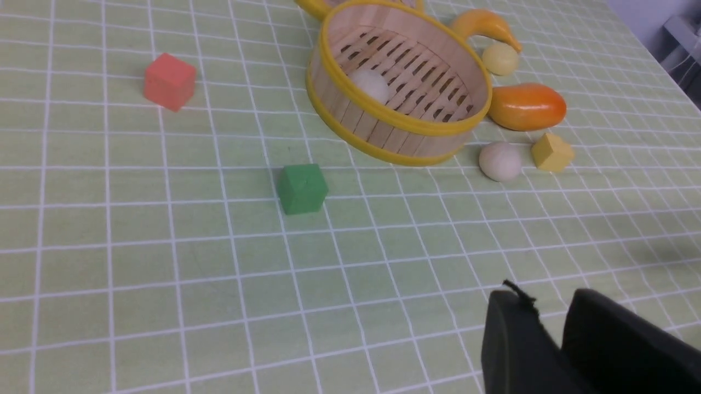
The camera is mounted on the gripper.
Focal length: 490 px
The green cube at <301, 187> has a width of 5.1 centimetres.
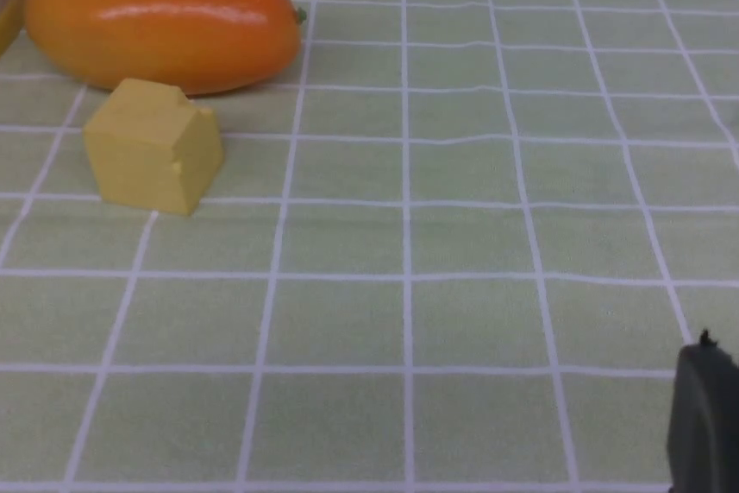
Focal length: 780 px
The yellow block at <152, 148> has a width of 5.5 centimetres.
